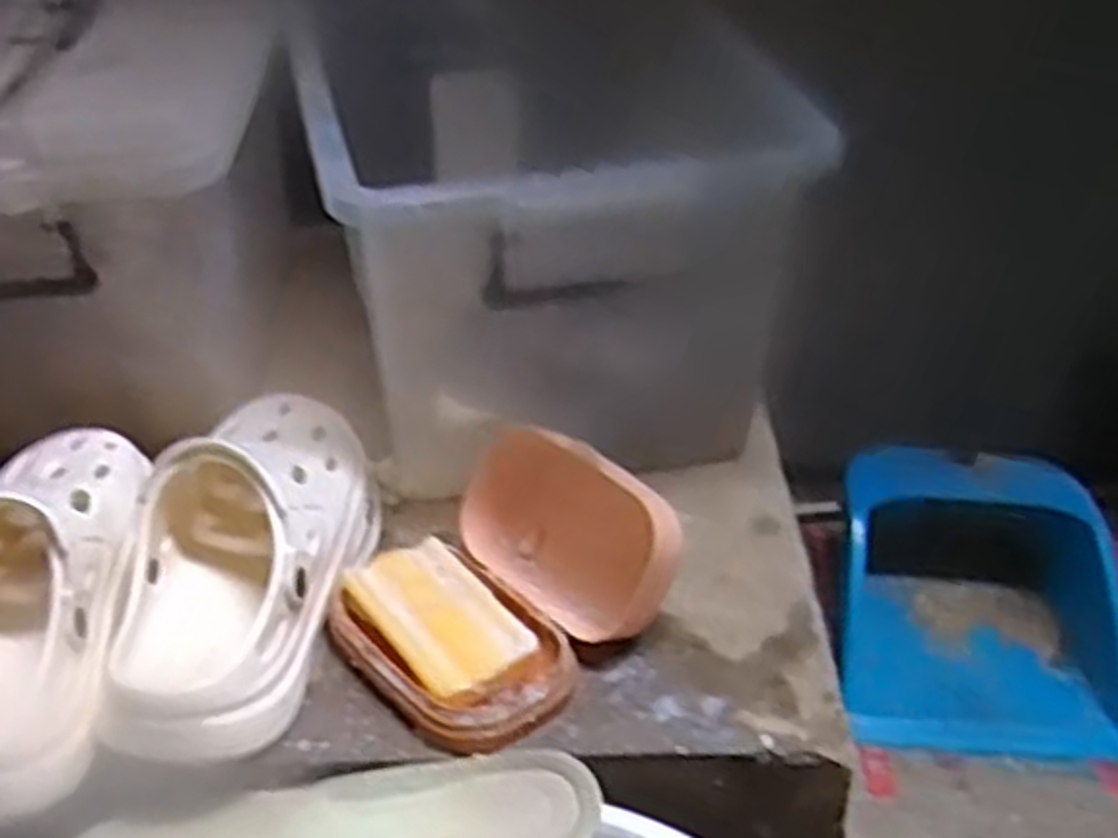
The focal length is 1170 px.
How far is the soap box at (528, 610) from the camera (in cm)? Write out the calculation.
Opposite edges: (386, 705), (634, 474)
Actual span ≈ 18.6 cm
Apparent span = √((634 − 386)² + (705 − 474)²) = 339 px
Depth = focal length × actual span ÷ apparent span = 1170 × 18.6 ÷ 339 = 64.2 cm
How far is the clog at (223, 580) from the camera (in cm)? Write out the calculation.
Opposite edges: (298, 393), (192, 764)
Actual span ≈ 21.5 cm
Apparent span = √((298 − 192)² + (764 − 393)²) = 386 px
Depth = focal length × actual span ÷ apparent span = 1170 × 21.5 ÷ 386 = 65.2 cm
